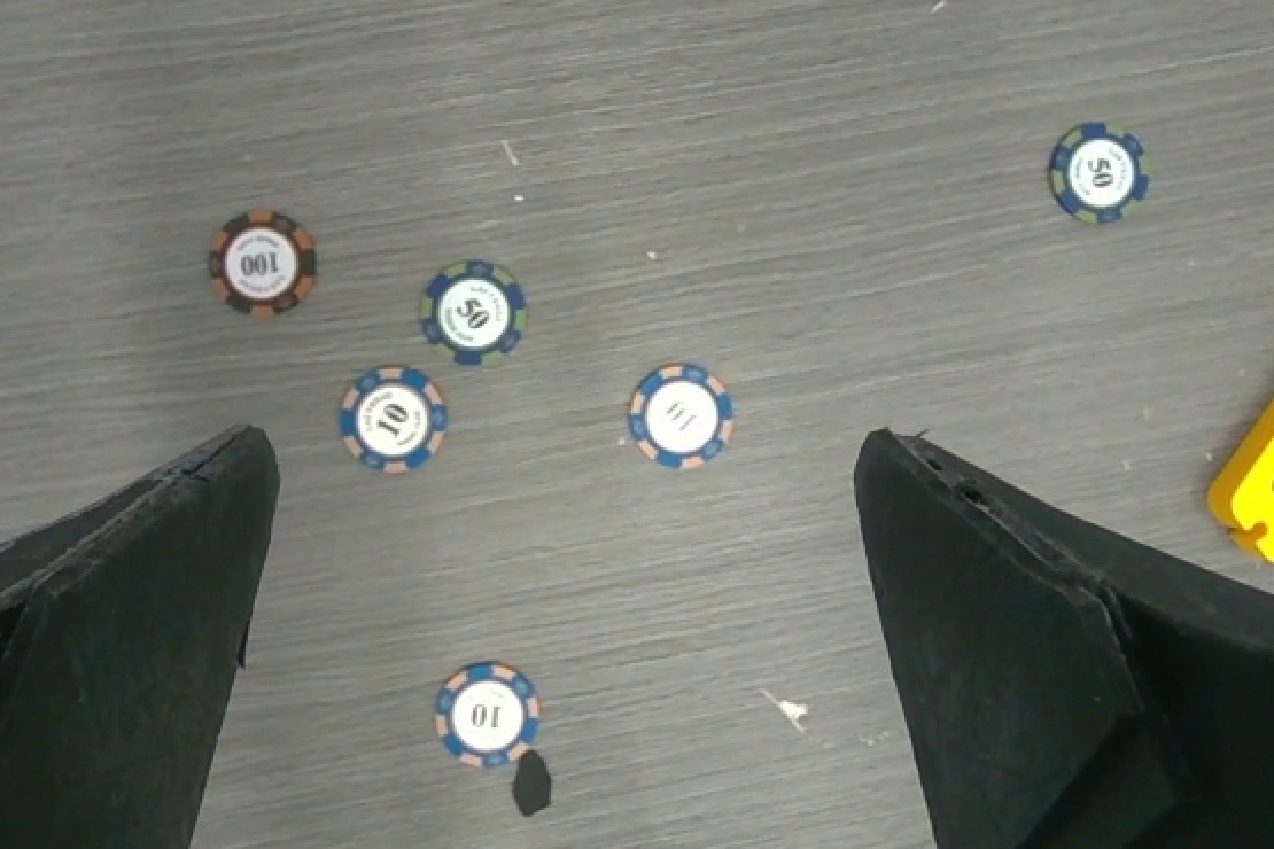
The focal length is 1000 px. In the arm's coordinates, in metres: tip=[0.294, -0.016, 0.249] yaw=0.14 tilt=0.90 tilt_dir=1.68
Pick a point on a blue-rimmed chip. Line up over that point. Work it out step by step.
Blue-rimmed chip: at (1096, 157)
Where the gripper would land: (561, 388)
Gap right in the image ≈ 0.212 m
Gap up in the image ≈ 0.093 m
Image right, in the arm's axes = (cos(yaw), sin(yaw)) = (cos(0.14), sin(0.14)) = (0.990, 0.140)
Image up, in the arm's axes = (-sin(yaw), cos(yaw)) = (-0.140, 0.990)
Move = gap right · image right + gap up · image up = 0.212 · (0.990, 0.140) + 0.093 · (-0.140, 0.990) = (0.197, 0.122) m
Target = tip + move = (0.294, -0.016) + (0.197, 0.122) = (0.491, 0.106) m
Distance to move = √(0.197² + 0.122²) = 0.232 m
Already lined up (within 0.02 m)? 0.232 ≥ 0.02, so no
